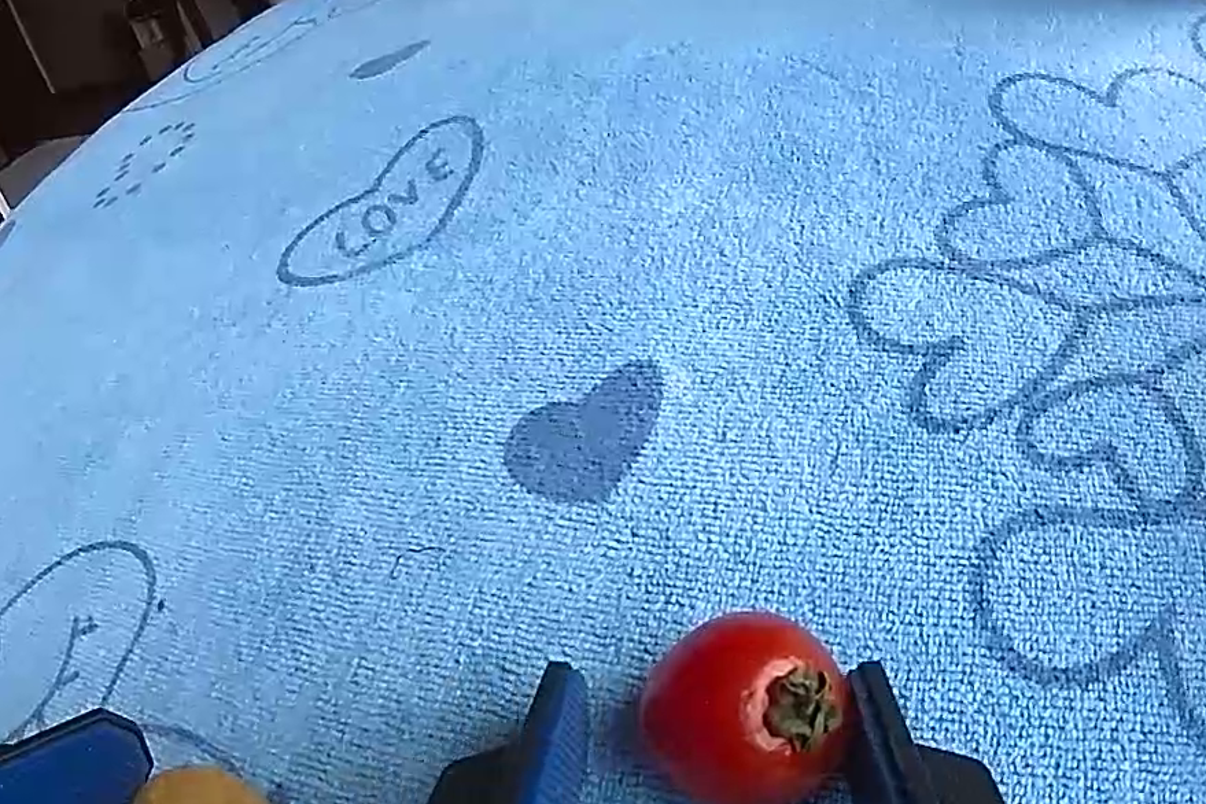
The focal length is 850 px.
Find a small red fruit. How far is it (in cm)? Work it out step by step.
Position in the image: (742, 707)
Opposite edges: (640, 712), (845, 712)
Size in pixels = 845 − 640 = 205 px
Physical size ≈ 2.8 cm
Depth = focal length × physical size / size in pixels = 850 × 2.8 / 205 = 11.6 cm
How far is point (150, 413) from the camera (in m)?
0.202
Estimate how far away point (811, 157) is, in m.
0.216
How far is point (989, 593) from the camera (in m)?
0.133
